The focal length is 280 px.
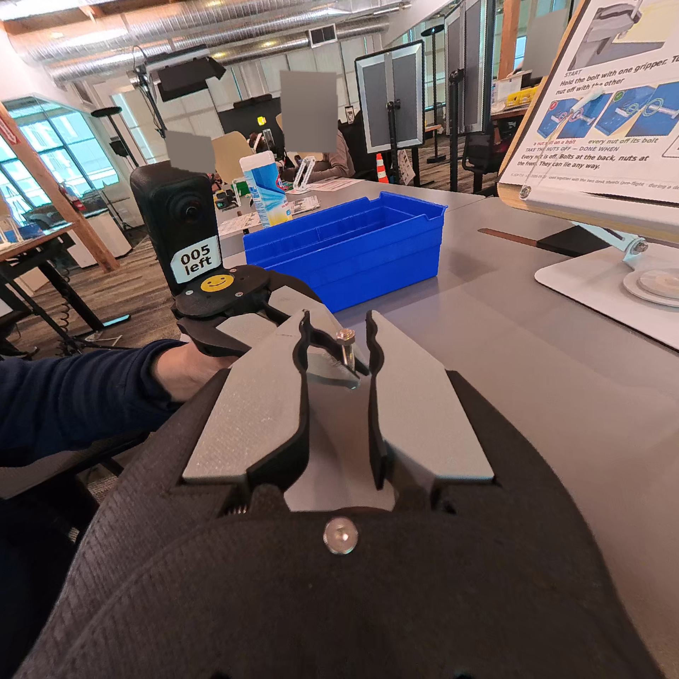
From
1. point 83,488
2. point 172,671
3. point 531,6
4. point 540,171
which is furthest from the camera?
point 531,6

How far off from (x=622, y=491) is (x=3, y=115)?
5805 mm

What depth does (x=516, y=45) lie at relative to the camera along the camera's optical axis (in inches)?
179.97

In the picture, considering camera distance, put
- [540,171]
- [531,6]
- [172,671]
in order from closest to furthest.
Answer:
1. [172,671]
2. [540,171]
3. [531,6]

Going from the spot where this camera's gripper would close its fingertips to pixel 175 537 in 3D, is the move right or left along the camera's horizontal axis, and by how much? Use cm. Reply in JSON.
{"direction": "left", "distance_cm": 3.0}

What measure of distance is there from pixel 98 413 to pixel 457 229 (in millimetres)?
647

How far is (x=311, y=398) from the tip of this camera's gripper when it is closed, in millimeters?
169

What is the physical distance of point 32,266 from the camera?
1.795m

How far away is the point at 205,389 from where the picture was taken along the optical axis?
0.087 m

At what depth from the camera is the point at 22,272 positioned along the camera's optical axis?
1.691 meters

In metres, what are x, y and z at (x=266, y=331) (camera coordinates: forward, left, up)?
(0.182, 0.046, 0.005)

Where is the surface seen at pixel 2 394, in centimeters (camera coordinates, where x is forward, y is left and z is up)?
(28.1, 33.2, -5.4)

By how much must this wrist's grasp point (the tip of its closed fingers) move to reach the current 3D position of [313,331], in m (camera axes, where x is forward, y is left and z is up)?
(0.028, 0.016, -0.009)

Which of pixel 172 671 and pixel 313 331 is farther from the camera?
pixel 313 331

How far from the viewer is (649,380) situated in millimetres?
232

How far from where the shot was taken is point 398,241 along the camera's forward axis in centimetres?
38.5

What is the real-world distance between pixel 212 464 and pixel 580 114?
411 millimetres

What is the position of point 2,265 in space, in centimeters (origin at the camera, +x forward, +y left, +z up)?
(158.4, 187.3, 41.4)

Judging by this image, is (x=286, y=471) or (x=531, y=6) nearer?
(x=286, y=471)

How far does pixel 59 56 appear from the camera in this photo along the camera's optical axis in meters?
4.082

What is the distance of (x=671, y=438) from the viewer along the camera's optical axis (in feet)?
0.640

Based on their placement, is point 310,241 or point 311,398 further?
point 310,241

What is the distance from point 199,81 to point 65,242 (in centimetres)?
181.2

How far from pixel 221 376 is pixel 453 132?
46.84 inches

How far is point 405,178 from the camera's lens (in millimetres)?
3964

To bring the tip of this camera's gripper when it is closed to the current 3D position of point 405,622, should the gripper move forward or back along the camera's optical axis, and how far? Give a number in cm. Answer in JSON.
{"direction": "back", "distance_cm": 11.3}

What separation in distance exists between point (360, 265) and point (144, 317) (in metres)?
2.879
